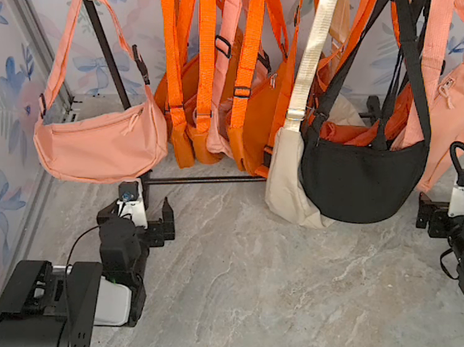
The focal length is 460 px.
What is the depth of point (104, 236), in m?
0.722
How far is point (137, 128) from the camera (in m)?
0.951
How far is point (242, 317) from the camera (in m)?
0.875
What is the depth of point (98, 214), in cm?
85.7
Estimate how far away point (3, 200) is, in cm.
98.1
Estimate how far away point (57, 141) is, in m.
0.947
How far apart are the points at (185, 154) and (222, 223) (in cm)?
17.2
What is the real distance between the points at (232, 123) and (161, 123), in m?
0.156
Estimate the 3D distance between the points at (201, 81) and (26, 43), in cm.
53.4
